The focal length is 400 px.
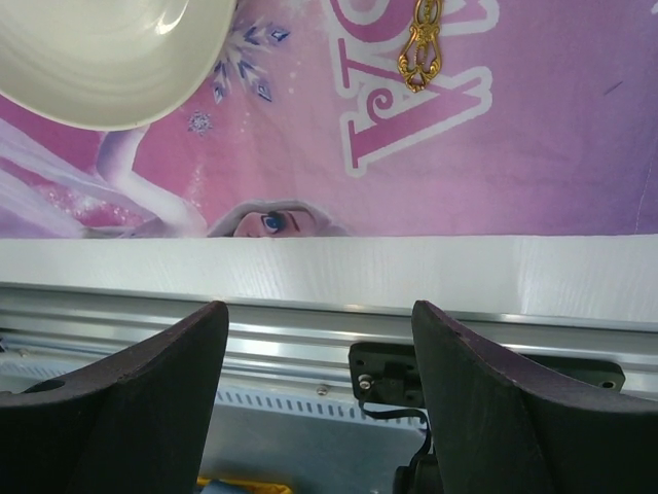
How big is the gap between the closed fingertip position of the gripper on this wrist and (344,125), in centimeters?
11.6

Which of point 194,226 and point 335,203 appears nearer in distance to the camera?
point 335,203

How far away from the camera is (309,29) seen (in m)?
0.20

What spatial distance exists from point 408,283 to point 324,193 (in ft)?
0.29

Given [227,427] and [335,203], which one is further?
[227,427]

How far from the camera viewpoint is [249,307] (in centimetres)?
33.7

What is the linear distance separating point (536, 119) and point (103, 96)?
0.773ft

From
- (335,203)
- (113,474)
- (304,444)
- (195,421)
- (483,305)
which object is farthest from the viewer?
(304,444)

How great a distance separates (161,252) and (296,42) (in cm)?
19.4

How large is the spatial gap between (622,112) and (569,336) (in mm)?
163

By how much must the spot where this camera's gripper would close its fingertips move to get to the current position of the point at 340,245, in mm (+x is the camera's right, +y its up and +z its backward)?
(12, 23, -124)

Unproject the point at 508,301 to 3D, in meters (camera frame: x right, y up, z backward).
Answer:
(0.123, -0.035, -0.274)

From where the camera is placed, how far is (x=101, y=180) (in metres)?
0.28

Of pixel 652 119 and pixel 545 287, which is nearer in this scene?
pixel 652 119

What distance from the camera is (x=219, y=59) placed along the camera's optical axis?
0.21m

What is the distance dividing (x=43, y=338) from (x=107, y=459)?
18.32 inches

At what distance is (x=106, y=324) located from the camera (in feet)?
1.29

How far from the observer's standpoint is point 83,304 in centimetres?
38.4

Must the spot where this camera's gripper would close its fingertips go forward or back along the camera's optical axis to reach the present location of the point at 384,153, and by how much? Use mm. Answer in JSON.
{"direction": "forward", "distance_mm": 78}

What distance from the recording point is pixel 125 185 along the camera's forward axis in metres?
0.28

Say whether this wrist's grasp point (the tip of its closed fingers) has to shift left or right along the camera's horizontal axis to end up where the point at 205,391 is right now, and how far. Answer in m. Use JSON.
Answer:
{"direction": "left", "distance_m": 0.033}

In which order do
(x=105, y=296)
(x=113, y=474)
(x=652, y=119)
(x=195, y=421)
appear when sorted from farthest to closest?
(x=105, y=296) → (x=652, y=119) → (x=195, y=421) → (x=113, y=474)

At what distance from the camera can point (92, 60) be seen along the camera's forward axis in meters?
0.22

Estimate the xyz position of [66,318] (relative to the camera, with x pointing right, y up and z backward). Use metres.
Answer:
(-0.266, -0.069, -0.404)

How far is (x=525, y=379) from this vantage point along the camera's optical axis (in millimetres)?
78

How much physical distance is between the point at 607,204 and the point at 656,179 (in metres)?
0.02

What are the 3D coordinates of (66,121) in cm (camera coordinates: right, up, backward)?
(-14.8, 7.2, -22.5)
